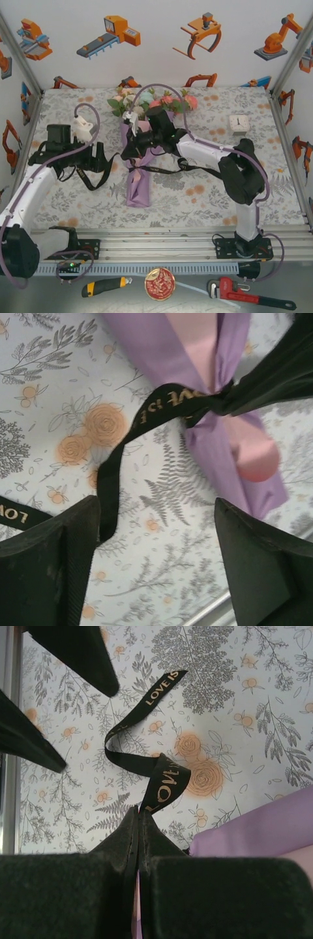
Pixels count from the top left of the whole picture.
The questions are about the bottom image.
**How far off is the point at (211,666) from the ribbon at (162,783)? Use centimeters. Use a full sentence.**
Taking depth into account, the ribbon at (162,783) and the point at (211,666) are 22.3 cm apart.

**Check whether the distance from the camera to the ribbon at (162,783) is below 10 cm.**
no

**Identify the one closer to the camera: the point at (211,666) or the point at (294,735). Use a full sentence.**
Between the point at (294,735) and the point at (211,666), the nearer to the camera turns out to be the point at (294,735).

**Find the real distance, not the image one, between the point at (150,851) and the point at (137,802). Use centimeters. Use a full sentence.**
The point at (150,851) and the point at (137,802) sit about 21.4 cm from each other.

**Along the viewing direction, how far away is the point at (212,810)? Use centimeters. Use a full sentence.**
The distance from the camera to the point at (212,810) is 26.8 cm.

